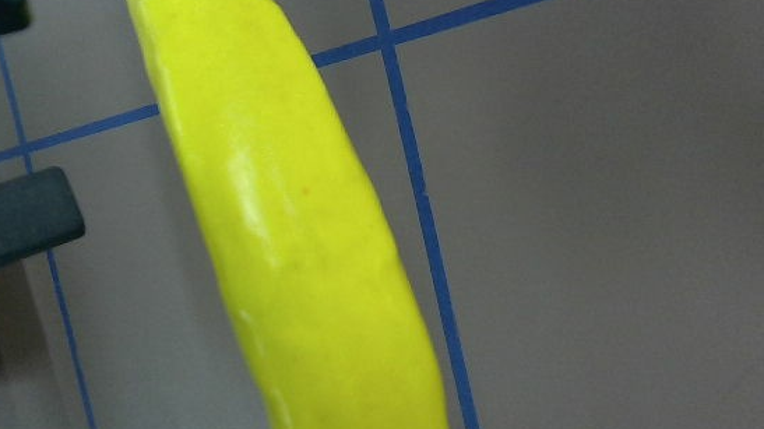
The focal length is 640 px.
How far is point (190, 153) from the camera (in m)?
0.14
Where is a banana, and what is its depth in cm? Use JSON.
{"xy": [312, 280], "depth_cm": 12.3}
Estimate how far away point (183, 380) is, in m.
0.56
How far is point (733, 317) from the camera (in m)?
0.35
